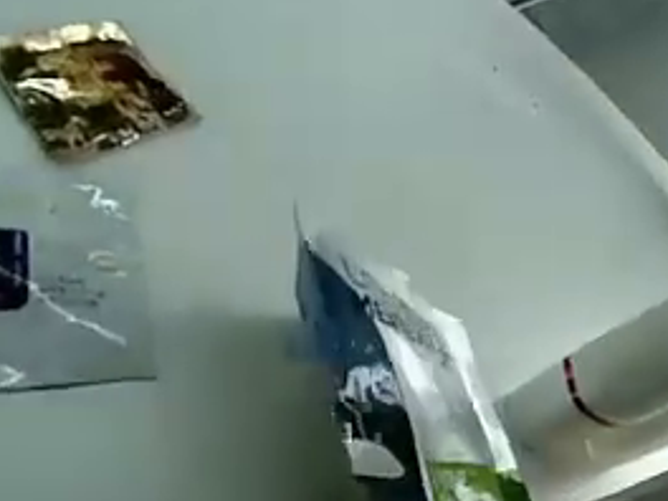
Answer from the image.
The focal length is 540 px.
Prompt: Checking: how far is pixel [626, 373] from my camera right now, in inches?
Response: 6.2 in

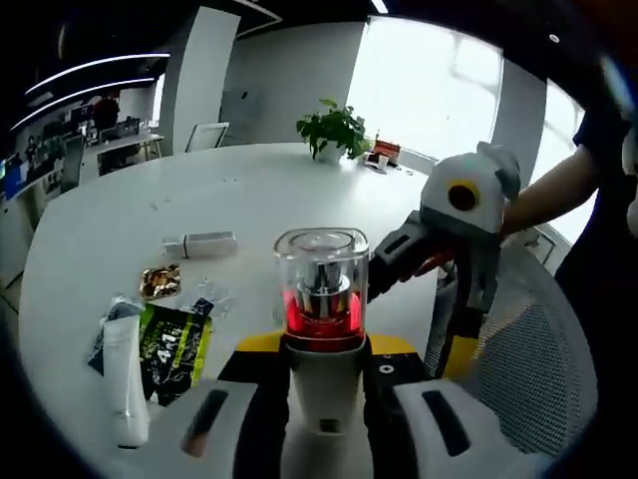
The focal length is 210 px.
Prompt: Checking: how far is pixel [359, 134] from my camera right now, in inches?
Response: 37.3 in

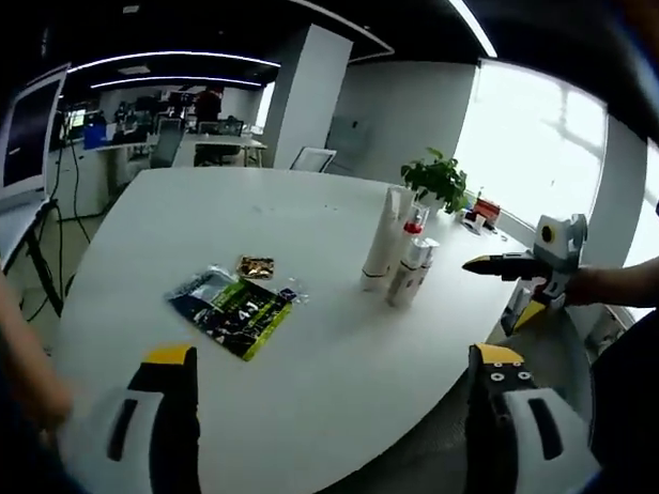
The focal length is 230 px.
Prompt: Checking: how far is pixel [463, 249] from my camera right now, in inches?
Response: 29.9 in

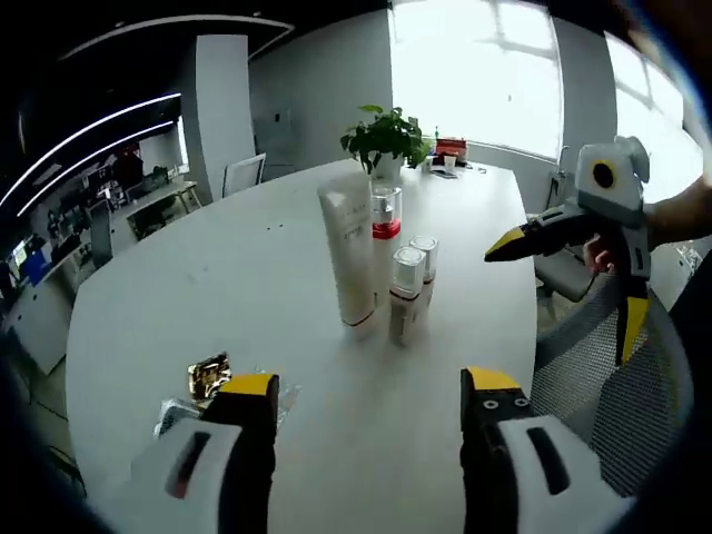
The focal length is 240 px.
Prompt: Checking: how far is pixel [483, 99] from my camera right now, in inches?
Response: 63.5 in

